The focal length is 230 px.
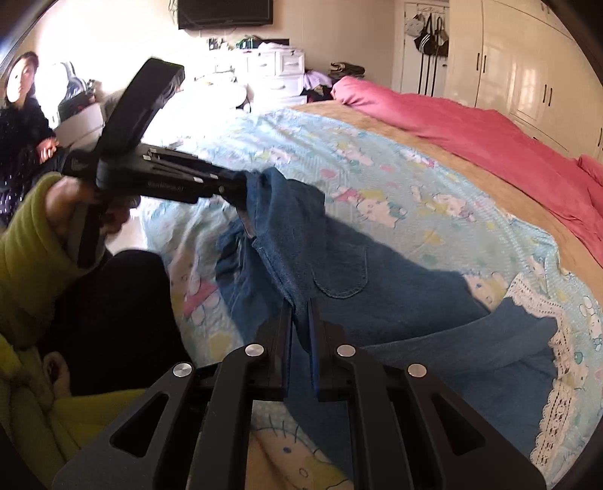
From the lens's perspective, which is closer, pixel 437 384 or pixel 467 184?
pixel 437 384

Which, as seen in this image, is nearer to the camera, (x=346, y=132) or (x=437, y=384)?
(x=437, y=384)

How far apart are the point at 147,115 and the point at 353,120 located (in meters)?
0.724

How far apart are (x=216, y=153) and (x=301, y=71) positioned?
1.477 meters

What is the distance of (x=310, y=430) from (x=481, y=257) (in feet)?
1.004

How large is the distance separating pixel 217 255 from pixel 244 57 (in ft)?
5.069

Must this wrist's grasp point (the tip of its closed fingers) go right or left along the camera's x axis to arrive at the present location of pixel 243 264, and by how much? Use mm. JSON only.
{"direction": "left", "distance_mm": 54}

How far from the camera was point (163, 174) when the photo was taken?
129 millimetres

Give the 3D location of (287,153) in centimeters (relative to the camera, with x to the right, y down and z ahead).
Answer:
(-2.5, -20.3, 46.7)

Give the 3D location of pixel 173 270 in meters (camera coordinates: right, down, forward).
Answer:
(-0.150, 0.027, 0.248)

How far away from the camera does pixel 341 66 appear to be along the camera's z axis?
1.775 meters

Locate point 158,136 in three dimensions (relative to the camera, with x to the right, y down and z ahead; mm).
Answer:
(-849, -674, 1084)

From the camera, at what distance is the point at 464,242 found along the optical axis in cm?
28.0

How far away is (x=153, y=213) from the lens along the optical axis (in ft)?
1.095

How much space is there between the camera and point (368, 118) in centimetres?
73.2

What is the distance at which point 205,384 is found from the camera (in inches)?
2.41

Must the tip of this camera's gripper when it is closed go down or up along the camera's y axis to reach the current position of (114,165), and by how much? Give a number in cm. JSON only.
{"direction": "up", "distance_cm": 9.1}

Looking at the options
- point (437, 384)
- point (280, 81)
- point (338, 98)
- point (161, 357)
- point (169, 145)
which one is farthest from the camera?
point (280, 81)

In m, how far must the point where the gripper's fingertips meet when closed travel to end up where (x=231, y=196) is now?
0.117

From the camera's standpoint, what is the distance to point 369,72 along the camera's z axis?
87.61 inches

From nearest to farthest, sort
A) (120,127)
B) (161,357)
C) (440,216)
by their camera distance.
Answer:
1. (120,127)
2. (161,357)
3. (440,216)

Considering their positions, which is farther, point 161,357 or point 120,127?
point 161,357

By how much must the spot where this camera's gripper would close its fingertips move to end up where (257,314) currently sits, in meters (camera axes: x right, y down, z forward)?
(-0.035, 0.018, 0.054)

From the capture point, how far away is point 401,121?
0.648 meters

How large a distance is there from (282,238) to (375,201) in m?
0.253

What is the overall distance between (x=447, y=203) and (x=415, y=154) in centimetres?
21.9

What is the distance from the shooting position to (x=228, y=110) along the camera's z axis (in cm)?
128.1
